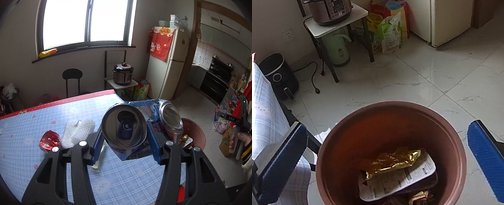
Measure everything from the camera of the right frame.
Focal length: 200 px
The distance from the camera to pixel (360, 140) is 16.9 inches.
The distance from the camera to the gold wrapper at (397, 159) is 17.3 inches.
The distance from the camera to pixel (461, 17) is 55.2 inches.
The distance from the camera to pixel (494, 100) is 44.3 inches.
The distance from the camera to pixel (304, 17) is 53.4 inches.
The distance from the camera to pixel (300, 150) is 4.2 inches.
